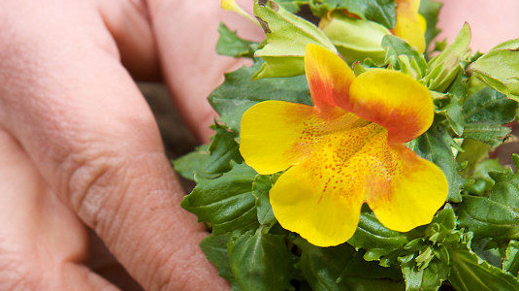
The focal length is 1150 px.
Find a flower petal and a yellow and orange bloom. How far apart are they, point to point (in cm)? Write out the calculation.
Flower petal: at (318, 201), depth ≈ 26.1 cm
Yellow and orange bloom: at (344, 150), depth ≈ 26.5 cm
Gap in the image plane ≈ 1.3 cm
Depth gap = 26.5 − 26.1 = 0.4 cm
Distance = √(gap in the image plane² + depth gap²) = √(1.3² + 0.4²) = 1.4 cm
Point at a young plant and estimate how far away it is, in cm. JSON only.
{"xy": [379, 154], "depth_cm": 26.1}
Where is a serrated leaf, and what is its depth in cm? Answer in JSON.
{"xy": [254, 93], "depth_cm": 29.8}
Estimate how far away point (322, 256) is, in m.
0.288
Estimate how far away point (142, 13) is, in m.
0.415
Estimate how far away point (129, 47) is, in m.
0.416
